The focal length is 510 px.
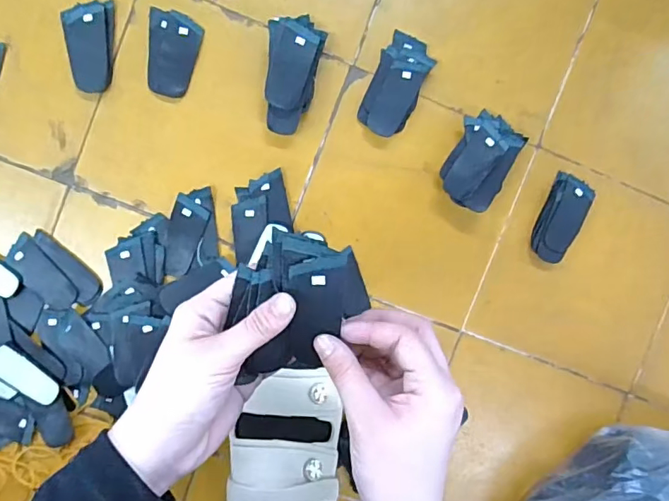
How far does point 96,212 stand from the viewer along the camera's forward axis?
0.465 meters

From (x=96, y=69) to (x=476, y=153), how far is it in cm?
35.1

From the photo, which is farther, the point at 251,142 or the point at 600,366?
the point at 600,366

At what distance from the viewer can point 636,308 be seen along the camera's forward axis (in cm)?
53.7

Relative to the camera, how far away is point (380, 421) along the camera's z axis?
0.910ft

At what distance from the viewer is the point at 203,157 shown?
1.541 feet

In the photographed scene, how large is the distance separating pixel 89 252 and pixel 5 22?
0.686 ft

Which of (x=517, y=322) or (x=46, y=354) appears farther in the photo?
(x=517, y=322)

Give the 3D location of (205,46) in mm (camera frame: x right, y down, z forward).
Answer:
(-117, -184, 459)

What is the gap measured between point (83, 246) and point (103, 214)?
35mm

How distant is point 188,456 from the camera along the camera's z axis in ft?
0.928

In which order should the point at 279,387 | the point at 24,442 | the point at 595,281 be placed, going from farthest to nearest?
the point at 595,281 → the point at 24,442 → the point at 279,387

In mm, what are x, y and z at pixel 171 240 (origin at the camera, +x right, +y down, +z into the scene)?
(-152, -9, 472)

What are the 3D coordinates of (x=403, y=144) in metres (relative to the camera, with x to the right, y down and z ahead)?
(0.067, -0.103, 0.491)

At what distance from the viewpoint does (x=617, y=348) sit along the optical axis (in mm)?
546

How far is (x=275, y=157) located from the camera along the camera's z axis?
0.477 m

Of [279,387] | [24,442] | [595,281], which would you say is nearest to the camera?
[279,387]

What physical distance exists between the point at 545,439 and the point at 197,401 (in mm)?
418

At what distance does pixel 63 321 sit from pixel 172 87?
0.777ft

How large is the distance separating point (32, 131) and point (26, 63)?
0.059 meters

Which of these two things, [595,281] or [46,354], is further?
[595,281]

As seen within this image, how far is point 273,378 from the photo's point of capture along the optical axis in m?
0.428

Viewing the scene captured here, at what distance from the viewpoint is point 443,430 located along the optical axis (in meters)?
0.277
